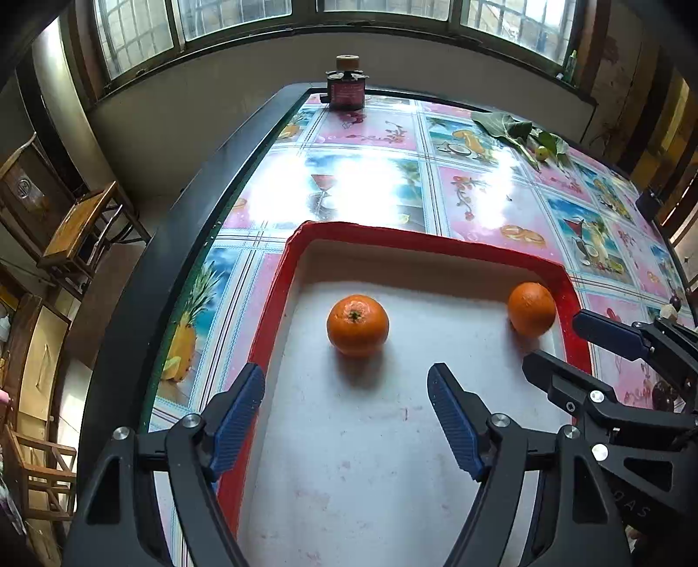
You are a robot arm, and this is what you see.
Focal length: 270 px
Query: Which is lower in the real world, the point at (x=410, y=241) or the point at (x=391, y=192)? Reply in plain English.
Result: The point at (x=391, y=192) is lower.
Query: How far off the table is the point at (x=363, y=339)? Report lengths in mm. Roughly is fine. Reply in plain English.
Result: Its height is 26 mm.
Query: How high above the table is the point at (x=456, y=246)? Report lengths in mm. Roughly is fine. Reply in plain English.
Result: Its height is 29 mm.
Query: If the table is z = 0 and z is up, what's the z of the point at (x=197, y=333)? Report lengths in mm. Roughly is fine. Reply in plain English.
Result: It's 0 mm up.
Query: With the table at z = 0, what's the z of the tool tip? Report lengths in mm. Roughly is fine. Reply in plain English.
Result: I'd estimate 28 mm.
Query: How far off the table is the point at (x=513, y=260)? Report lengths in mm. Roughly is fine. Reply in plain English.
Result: It's 27 mm up.
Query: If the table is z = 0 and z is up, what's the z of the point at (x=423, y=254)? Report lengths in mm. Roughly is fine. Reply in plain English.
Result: Its height is 17 mm.
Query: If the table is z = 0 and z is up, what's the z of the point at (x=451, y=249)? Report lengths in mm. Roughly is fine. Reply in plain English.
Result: Its height is 26 mm.
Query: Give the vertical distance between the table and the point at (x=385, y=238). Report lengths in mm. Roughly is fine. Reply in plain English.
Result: It's 26 mm up.
